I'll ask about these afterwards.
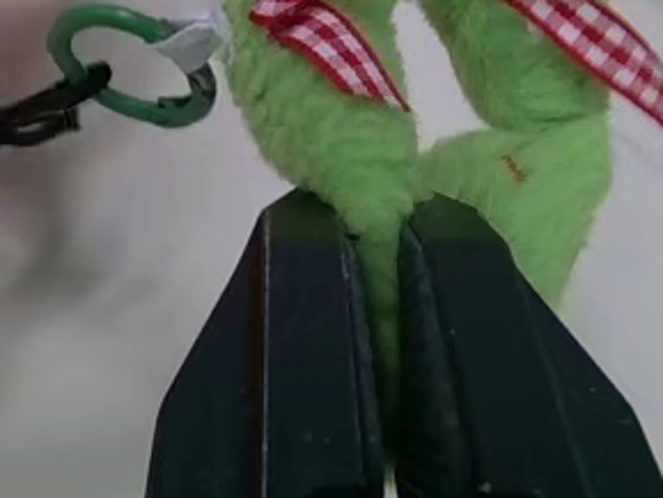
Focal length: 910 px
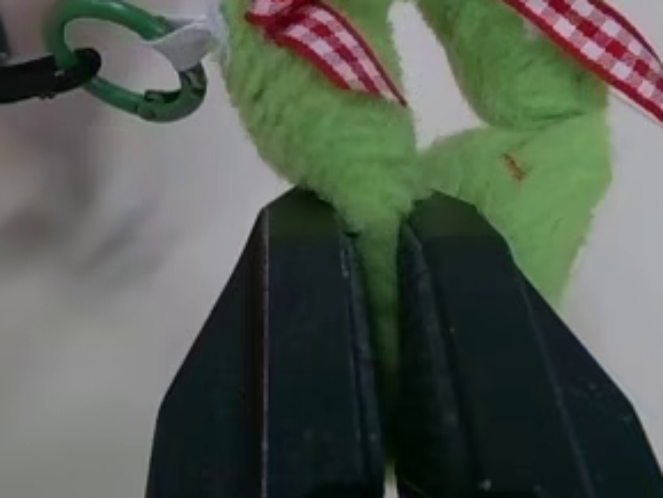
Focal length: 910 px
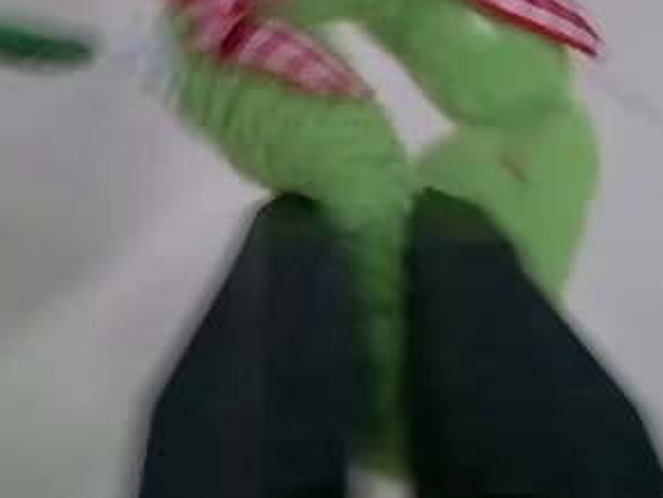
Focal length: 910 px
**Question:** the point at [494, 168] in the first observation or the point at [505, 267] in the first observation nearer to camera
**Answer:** The point at [505, 267] in the first observation

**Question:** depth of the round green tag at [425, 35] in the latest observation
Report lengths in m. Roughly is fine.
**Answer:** Approx. 0.11 m

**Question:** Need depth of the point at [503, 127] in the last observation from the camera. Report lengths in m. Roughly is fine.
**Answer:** Approx. 0.11 m

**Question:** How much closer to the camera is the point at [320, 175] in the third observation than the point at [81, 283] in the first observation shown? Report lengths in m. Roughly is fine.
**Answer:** 0.10 m

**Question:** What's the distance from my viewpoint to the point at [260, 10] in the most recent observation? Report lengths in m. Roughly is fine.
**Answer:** Approx. 0.10 m

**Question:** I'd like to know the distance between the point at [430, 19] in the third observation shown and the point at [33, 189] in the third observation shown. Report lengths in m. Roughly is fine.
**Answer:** Approx. 0.10 m

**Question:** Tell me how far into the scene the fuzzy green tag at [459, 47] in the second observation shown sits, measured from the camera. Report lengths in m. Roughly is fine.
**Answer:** Approx. 0.11 m

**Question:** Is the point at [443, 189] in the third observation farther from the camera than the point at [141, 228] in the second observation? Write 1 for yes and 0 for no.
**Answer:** 0

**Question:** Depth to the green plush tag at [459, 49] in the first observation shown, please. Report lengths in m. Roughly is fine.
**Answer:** Approx. 0.11 m

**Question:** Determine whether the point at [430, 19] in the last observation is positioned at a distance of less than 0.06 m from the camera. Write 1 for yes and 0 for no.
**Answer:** 0

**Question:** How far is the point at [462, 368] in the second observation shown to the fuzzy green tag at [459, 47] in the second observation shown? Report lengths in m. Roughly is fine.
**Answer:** Approx. 0.05 m

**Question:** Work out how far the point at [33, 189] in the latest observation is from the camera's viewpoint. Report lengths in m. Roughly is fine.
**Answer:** Approx. 0.17 m

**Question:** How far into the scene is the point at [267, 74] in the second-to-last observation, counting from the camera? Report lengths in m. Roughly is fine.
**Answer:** Approx. 0.09 m

